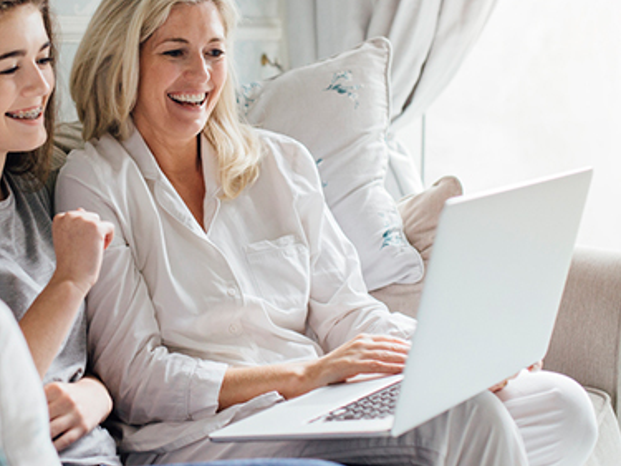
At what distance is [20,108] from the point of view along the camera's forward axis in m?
1.25

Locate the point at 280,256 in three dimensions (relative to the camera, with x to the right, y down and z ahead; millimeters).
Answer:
(-53, 40, 1568)

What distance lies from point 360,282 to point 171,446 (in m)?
0.51

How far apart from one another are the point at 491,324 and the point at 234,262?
1.76ft

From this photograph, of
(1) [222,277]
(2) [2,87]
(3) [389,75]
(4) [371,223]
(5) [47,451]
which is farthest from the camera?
(3) [389,75]

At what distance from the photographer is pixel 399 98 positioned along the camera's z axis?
2.50 m

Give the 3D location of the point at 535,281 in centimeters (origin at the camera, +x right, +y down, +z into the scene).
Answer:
(28, 6, 118)

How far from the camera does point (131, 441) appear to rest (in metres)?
1.33

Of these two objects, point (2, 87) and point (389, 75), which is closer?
point (2, 87)

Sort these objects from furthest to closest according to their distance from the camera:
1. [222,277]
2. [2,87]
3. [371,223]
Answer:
[371,223] > [222,277] > [2,87]

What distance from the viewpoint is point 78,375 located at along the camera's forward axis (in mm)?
1313

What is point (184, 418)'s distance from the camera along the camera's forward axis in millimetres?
1348

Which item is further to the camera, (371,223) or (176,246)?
(371,223)

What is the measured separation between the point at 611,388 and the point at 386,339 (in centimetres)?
60

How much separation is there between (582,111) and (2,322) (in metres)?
2.17

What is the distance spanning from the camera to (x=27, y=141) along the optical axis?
128 cm

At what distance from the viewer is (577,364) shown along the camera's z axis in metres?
1.80

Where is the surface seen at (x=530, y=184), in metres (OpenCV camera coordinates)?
(0.25, -0.06, 1.08)

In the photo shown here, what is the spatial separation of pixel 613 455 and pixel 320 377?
0.65m

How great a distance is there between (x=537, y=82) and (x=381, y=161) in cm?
86

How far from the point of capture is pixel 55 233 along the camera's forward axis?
46.3 inches

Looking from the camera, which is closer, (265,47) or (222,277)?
(222,277)

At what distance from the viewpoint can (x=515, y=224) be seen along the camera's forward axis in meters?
1.07
